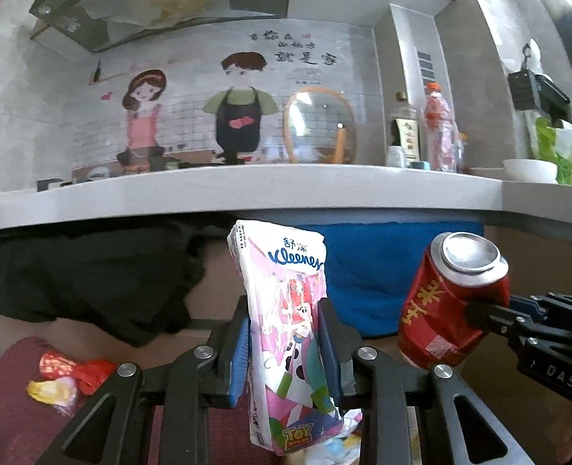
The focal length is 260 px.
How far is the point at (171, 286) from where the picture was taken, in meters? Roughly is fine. 0.28 meters
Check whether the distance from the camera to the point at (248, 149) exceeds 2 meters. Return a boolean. false
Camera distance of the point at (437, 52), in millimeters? 642 millimeters
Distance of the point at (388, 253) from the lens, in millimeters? 337 millimeters
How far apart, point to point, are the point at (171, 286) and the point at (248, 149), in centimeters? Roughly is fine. 68 centimeters
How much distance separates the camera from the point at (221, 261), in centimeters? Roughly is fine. 33 centimeters
